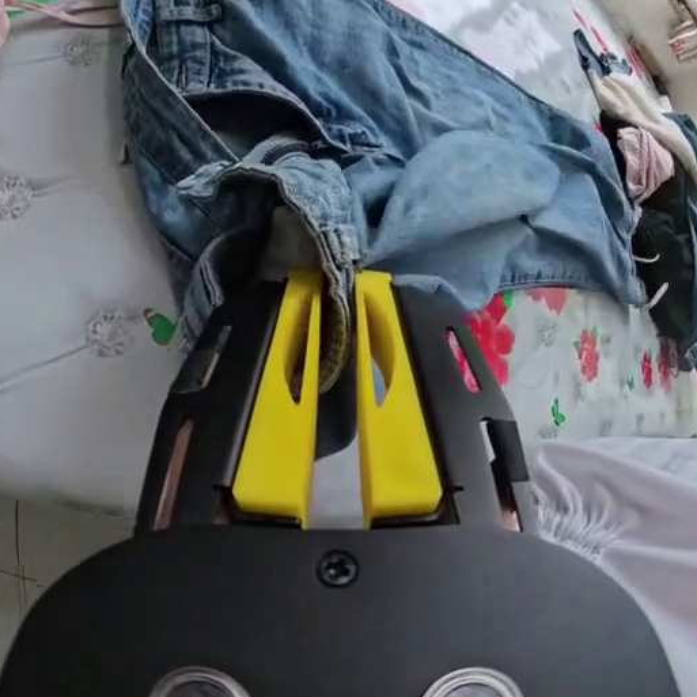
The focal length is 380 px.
Out of the spot at pixel (579,15) and the spot at pixel (599,338), which is closer in?
Answer: the spot at pixel (599,338)
So how far is the spot at pixel (14,405) from the spot at pixel (69,199)?
Answer: 16.9 cm
When you look at this picture and think about how far things are from the camera, which would you say is nearer, the spot at pixel (349,2) or the spot at pixel (69,199)?
Answer: the spot at pixel (69,199)
